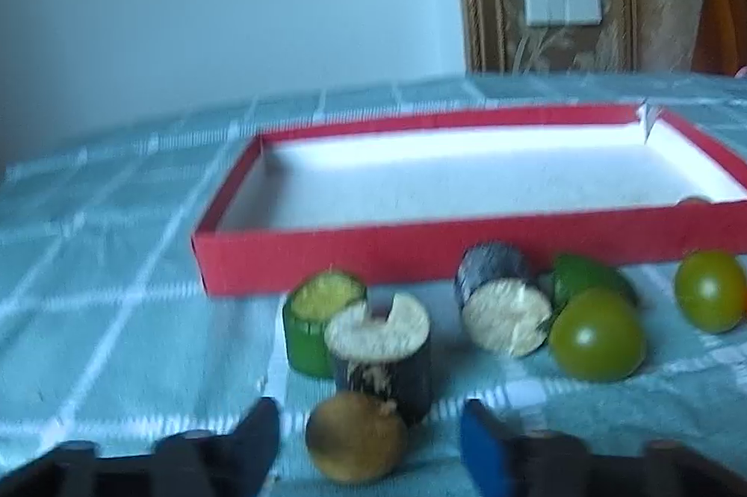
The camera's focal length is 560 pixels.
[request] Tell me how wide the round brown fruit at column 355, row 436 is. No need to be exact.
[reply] roughly 29 millimetres
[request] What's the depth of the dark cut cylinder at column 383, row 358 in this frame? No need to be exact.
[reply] roughly 167 millimetres
